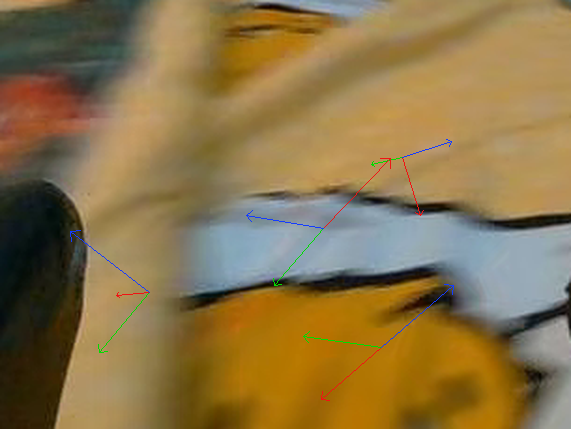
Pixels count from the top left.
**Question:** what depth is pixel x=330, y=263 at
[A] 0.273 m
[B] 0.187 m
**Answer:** A

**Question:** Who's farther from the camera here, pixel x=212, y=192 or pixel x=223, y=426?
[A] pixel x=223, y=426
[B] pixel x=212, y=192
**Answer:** B

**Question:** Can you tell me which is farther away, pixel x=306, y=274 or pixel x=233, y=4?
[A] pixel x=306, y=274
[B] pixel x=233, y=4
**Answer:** B

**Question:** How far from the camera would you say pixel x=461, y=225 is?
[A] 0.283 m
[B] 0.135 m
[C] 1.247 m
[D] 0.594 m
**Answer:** A

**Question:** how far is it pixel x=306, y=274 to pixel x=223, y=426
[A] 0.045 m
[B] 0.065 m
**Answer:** B

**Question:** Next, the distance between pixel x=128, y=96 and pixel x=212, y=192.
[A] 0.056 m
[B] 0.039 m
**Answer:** A

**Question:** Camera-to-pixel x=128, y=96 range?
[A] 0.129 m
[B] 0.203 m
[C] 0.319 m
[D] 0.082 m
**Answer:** C

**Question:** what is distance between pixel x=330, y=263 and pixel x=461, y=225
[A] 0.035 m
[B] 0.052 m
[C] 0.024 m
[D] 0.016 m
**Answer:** B

